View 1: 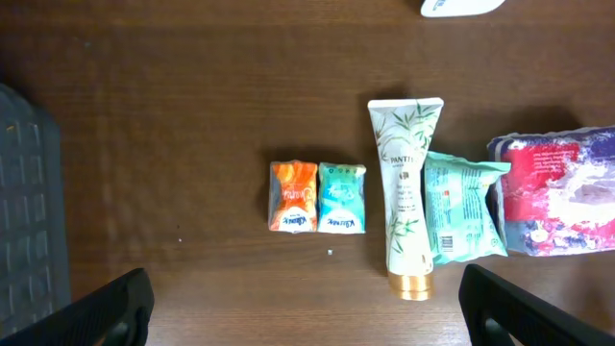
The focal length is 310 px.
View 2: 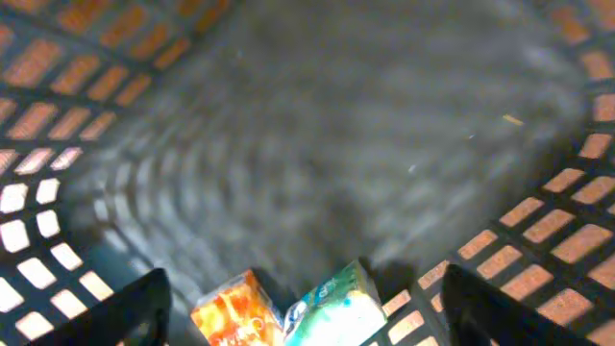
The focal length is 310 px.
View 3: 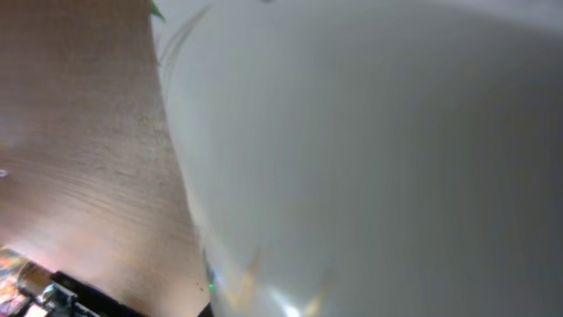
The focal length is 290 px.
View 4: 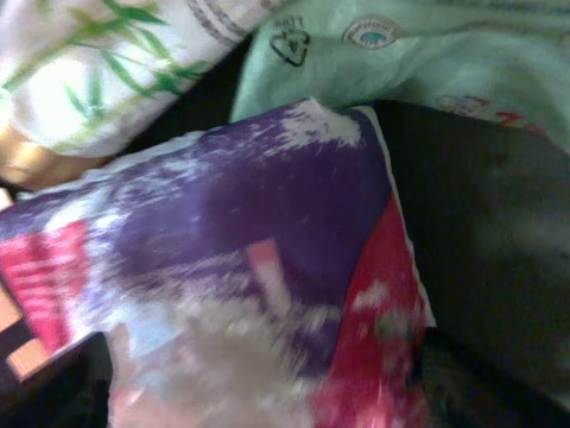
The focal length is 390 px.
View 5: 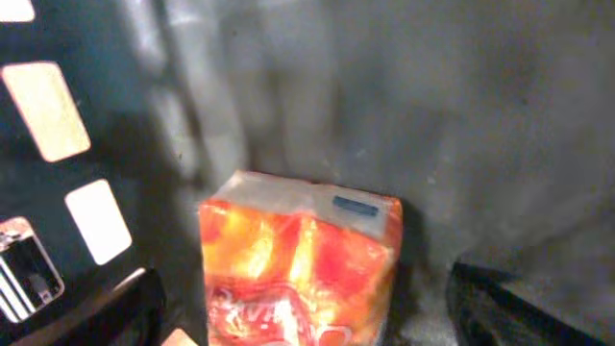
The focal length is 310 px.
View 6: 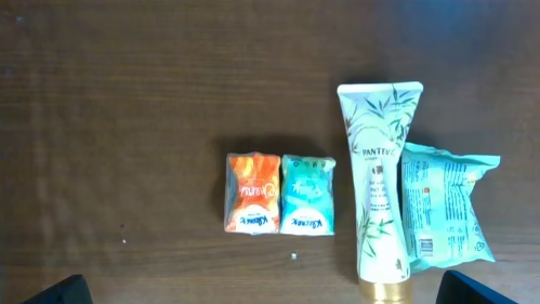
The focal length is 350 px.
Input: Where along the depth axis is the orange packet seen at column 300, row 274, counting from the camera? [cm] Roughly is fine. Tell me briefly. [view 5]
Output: About 8 centimetres.
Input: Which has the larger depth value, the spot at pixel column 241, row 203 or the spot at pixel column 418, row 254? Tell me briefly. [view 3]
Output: The spot at pixel column 241, row 203, I'd say.
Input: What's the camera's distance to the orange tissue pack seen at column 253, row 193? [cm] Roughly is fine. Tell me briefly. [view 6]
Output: Depth: 33 centimetres.
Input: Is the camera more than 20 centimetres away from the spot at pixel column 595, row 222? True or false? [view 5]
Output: false
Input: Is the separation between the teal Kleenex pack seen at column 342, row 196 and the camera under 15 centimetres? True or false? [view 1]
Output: false
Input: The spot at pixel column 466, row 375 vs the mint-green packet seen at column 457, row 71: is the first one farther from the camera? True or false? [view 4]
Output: false
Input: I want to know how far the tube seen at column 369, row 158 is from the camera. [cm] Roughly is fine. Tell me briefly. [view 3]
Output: Somewhere near 7 centimetres.
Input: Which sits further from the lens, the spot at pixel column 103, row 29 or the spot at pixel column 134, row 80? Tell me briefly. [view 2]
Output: That's the spot at pixel column 134, row 80.
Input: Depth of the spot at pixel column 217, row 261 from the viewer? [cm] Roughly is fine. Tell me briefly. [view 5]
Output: Approximately 9 centimetres.
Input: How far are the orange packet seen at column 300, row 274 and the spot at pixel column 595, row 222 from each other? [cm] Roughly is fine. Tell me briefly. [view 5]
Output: Somewhere around 7 centimetres.
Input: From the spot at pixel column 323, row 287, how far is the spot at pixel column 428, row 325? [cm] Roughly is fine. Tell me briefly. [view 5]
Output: I'd say 5 centimetres.
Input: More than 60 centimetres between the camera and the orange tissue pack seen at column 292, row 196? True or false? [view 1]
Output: false
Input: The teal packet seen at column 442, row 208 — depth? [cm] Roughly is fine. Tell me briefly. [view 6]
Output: Close to 33 centimetres.
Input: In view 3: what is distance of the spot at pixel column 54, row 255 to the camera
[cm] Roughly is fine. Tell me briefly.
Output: The depth is 45 centimetres.
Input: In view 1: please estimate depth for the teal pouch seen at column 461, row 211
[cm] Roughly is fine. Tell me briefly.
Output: The depth is 33 centimetres.
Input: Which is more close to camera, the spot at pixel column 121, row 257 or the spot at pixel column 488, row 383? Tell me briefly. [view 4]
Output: Closer: the spot at pixel column 488, row 383
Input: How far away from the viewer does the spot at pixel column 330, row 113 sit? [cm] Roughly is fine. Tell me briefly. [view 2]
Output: Close to 23 centimetres.
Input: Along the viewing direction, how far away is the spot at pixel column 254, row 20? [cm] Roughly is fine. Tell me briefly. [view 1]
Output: It's about 35 centimetres away.
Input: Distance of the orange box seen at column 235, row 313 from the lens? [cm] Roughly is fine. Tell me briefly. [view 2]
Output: Looks like 23 centimetres.
